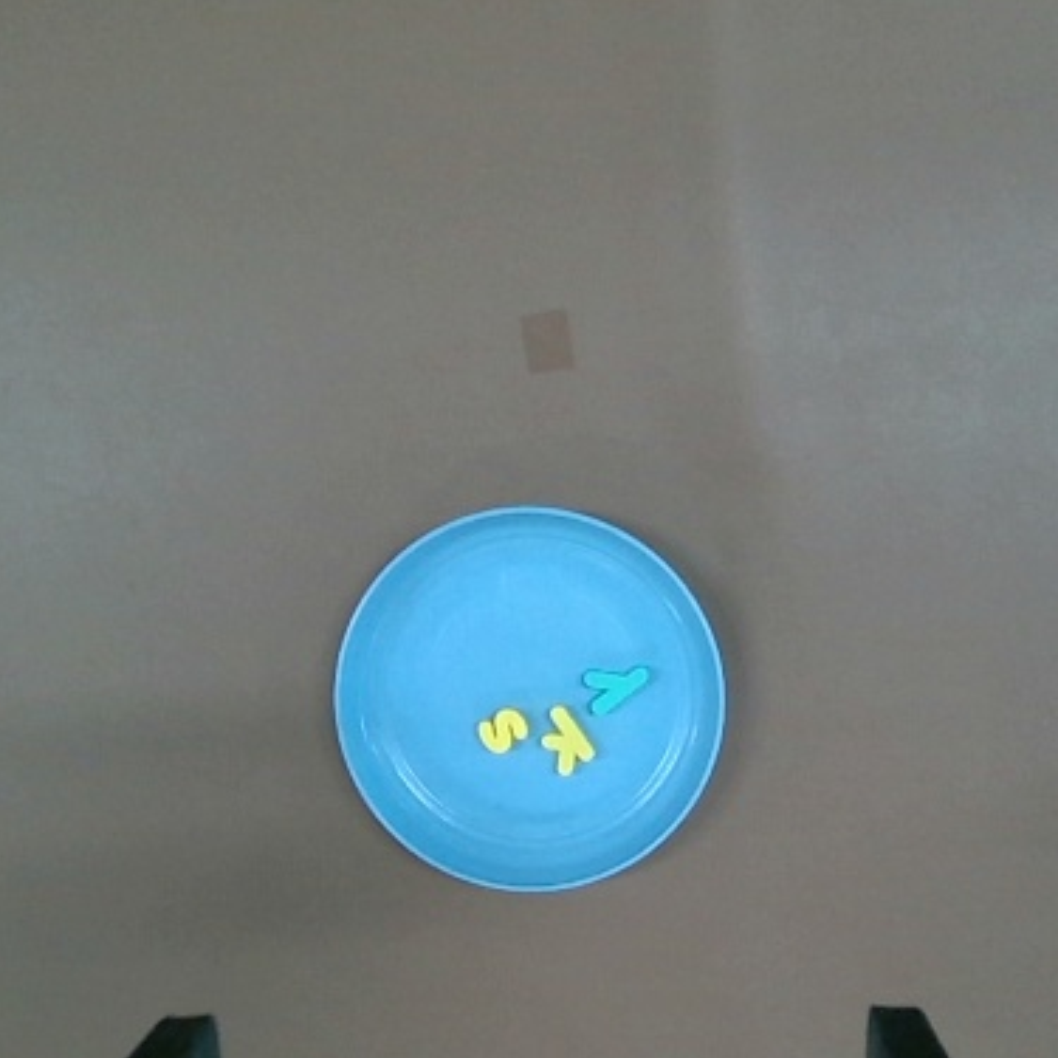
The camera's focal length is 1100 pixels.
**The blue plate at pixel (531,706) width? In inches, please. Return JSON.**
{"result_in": 7.8}

